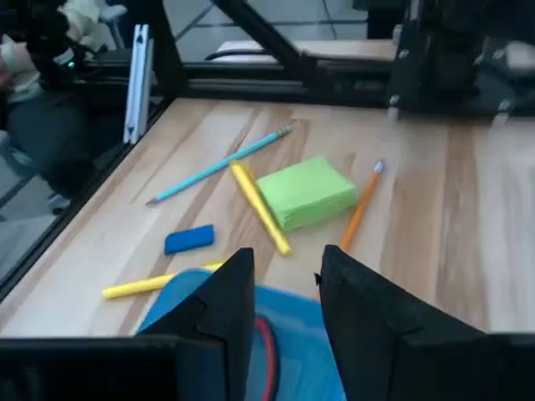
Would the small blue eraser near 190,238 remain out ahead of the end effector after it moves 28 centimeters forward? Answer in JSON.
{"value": false}
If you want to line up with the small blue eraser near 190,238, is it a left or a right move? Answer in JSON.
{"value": "left"}
